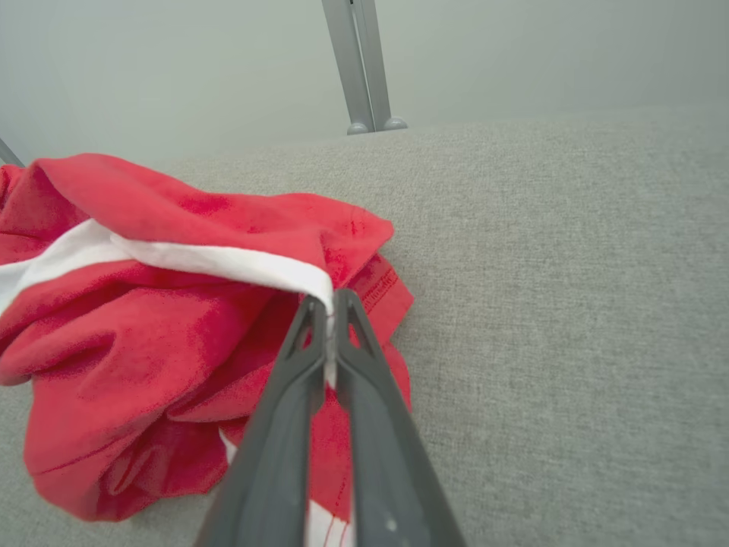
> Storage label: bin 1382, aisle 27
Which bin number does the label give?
Bin 1382
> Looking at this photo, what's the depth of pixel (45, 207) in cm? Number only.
15.6
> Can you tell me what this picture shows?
A dark two-fingered gripper is at a crumpled piece of red and white fabric lying on a speckled grey surface, with a pale panel behind it.
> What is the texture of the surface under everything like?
It has a fine, speckled grey texture.
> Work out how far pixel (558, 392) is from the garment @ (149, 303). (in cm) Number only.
15.8
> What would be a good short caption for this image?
A robot gripper reaching for crumpled red and white cloth.
